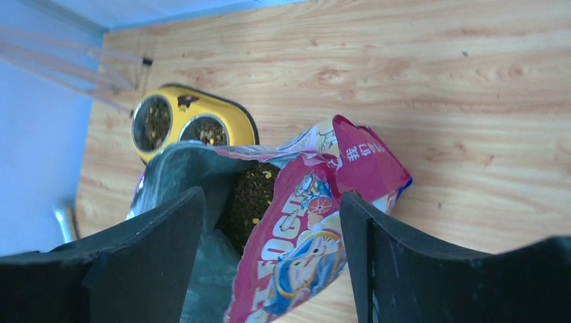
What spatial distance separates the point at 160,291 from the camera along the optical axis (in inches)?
3.82

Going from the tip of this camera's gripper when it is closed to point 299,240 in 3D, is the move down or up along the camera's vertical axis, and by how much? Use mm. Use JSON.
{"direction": "down", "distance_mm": 50}

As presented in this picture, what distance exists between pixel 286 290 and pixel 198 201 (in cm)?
16.0

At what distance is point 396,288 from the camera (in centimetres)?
7.5

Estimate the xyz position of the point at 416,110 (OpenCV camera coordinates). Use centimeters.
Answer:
(20.9, -7.7, 45.0)

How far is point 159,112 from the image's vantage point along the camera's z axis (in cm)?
67.8

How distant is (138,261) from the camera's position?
83 millimetres

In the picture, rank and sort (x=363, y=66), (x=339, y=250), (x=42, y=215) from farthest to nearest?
(x=42, y=215), (x=363, y=66), (x=339, y=250)

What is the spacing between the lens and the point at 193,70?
68.2 cm

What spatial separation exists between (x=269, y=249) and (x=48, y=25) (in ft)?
3.110

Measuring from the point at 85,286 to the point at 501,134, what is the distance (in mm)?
485

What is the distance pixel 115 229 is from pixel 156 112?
65.2cm

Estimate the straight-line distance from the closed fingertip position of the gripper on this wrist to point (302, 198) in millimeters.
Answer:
80

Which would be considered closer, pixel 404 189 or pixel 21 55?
pixel 404 189

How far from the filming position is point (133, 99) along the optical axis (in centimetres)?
77.6

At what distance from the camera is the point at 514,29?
402 millimetres

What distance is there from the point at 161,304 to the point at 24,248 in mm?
977

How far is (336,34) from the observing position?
525 mm

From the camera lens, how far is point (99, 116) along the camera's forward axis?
33.08 inches

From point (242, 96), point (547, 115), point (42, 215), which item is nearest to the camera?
point (547, 115)

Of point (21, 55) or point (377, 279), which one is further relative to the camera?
point (21, 55)

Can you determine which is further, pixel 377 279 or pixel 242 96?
pixel 242 96

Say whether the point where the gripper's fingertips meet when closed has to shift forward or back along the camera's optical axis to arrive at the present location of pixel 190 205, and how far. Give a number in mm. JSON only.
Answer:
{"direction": "back", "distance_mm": 21}

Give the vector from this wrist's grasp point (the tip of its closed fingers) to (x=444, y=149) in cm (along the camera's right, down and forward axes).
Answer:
(24.6, -3.4, 27.8)

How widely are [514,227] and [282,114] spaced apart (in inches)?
15.68

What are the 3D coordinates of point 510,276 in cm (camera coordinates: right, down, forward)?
(3.3, 1.7, 4.2)

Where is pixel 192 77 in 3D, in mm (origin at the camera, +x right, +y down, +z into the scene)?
(-212, -194, 681)
